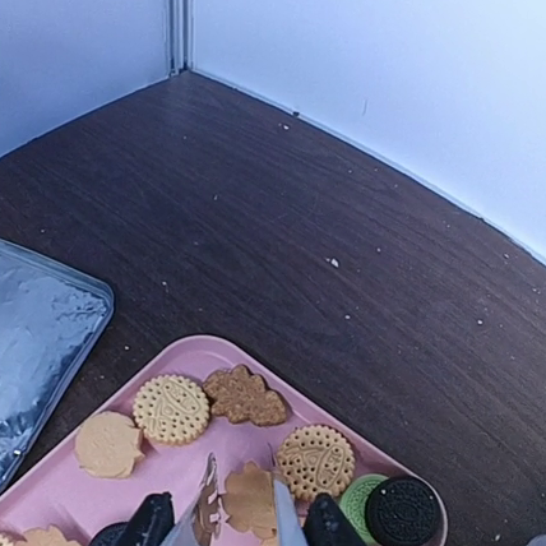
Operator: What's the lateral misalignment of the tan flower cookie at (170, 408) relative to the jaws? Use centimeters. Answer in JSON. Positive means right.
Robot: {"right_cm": -4.0}
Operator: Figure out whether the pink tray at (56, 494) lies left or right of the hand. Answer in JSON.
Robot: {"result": "left"}
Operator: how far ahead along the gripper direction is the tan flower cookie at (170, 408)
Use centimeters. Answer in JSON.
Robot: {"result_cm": 14.1}
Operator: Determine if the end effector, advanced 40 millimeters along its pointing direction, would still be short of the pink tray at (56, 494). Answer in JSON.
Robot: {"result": true}
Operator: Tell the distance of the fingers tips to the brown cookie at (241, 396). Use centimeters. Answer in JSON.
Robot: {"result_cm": 17.4}
